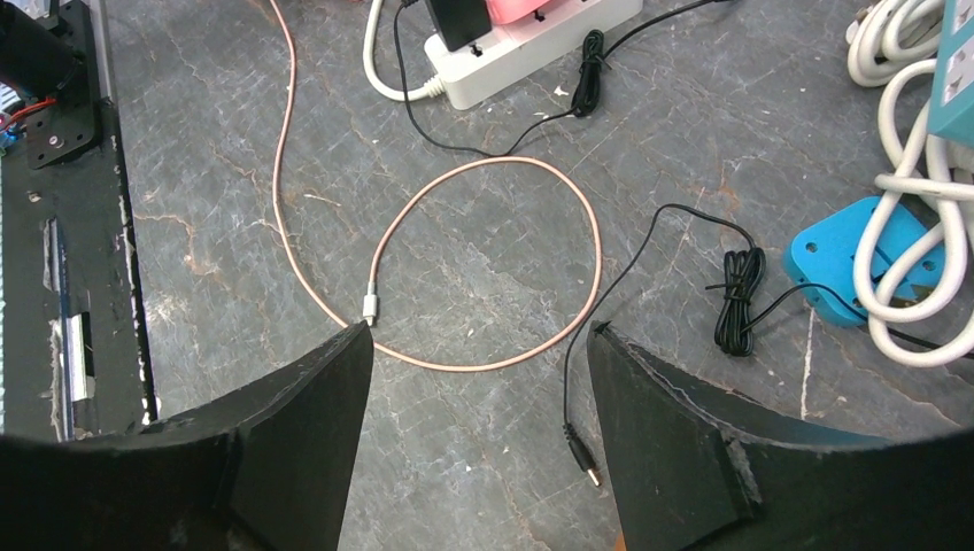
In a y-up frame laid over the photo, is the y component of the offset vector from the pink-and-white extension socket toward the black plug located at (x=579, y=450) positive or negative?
negative
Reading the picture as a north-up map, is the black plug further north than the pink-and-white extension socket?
no
